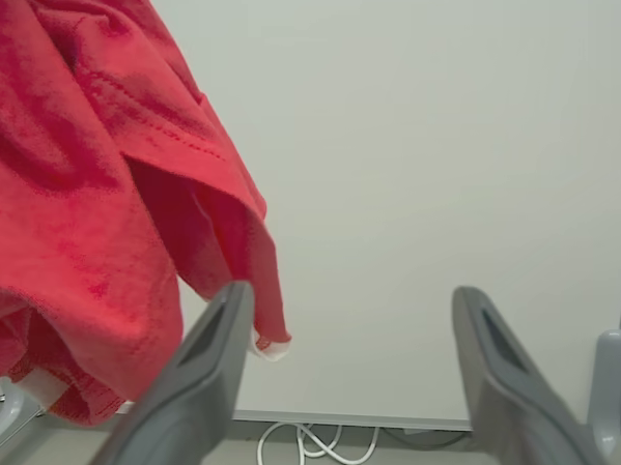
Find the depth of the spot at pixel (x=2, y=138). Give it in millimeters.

About 145 millimeters.

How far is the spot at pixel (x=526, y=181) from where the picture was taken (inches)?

About 23.9 inches.

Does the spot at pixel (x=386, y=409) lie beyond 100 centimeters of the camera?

No.

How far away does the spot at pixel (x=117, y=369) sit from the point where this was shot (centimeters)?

About 14.4 centimeters.

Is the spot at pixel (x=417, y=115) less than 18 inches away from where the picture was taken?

No.

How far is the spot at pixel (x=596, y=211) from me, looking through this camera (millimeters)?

About 597 millimeters.

